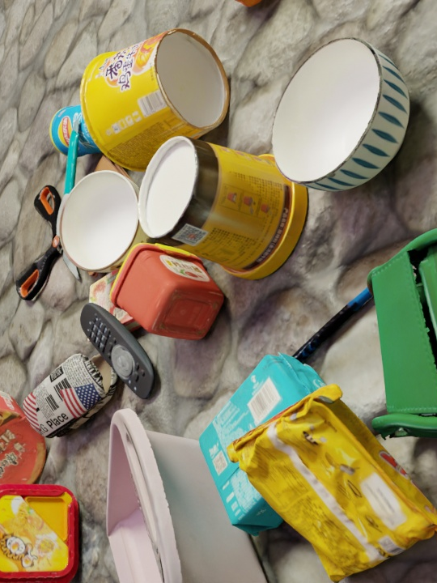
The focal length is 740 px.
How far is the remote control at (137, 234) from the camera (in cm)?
90.2
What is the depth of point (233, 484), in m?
0.572
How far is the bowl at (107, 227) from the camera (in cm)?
84.0
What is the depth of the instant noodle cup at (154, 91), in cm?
80.0
